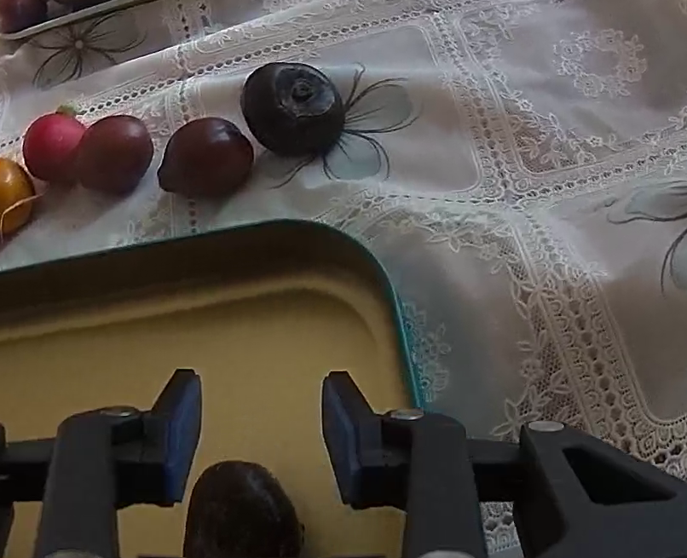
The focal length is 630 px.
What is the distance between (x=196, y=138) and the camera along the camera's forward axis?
265 millimetres

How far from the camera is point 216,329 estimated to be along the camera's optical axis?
23.3cm

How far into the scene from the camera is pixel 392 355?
0.699 feet

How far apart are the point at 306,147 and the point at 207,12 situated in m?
0.137

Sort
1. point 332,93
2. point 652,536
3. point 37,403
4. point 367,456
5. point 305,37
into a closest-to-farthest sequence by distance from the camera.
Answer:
point 652,536 < point 367,456 < point 37,403 < point 332,93 < point 305,37

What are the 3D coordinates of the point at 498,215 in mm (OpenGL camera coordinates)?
(56, 22, -223)

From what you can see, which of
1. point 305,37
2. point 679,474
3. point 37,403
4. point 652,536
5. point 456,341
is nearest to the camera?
point 652,536

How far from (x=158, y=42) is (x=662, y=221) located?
0.294m

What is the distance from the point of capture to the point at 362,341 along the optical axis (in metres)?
0.222

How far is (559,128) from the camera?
0.255 metres

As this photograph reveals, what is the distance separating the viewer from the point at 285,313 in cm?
23.1

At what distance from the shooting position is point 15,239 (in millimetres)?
290

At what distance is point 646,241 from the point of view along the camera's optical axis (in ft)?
0.610

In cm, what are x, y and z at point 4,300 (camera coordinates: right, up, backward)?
(-13.5, -1.0, -22.9)

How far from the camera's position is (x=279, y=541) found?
17.3 centimetres

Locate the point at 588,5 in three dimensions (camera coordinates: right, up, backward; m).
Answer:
(0.129, 0.135, -0.287)

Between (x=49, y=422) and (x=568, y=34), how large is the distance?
0.290 m

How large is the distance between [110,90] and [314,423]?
226mm

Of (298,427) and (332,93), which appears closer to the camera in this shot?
(298,427)

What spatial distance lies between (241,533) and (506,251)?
0.396ft

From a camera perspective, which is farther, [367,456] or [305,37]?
[305,37]

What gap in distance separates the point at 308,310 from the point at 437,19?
17.3cm

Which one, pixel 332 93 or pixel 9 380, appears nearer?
pixel 9 380
